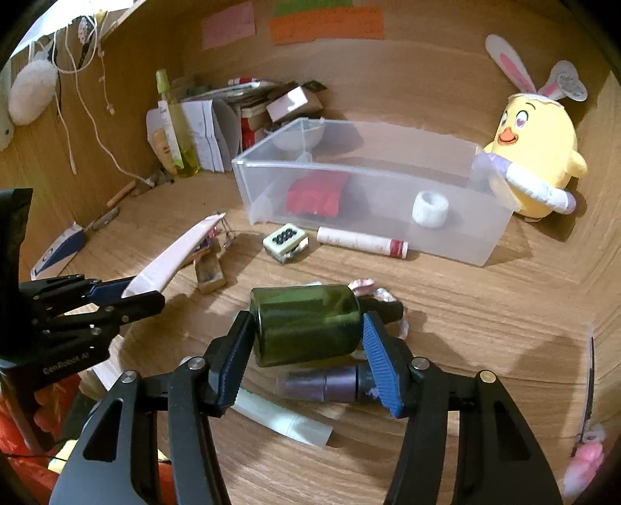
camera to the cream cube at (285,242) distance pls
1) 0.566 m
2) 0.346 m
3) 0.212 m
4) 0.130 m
3
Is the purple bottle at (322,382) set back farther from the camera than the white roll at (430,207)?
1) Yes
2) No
2
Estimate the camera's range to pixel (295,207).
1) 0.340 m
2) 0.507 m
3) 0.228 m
3
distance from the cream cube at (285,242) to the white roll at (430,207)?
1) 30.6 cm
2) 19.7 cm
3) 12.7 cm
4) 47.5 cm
3
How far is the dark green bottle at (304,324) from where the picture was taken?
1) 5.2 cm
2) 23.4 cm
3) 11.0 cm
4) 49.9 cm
3
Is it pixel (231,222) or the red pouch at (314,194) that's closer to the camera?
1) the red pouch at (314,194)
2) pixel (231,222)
1
